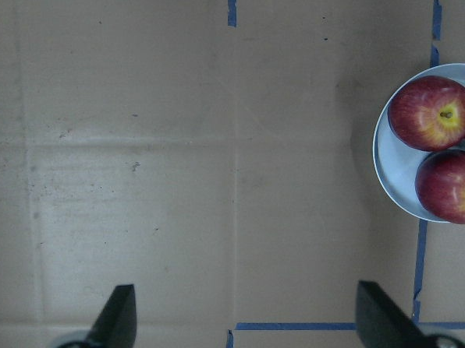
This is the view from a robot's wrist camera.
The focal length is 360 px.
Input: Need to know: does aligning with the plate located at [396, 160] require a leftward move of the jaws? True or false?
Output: False
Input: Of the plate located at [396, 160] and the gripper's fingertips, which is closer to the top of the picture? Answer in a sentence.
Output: The plate located at [396, 160] is closer to the top edge than the gripper's fingertips.
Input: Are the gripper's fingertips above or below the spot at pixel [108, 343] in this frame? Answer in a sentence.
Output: In the frame, the gripper's fingertips are above the spot at pixel [108, 343].
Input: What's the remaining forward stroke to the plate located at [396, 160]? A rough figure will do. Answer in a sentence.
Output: Along the gripper's pointing direction, the plate located at [396, 160] lies ahead of the fingertips by 11 in.
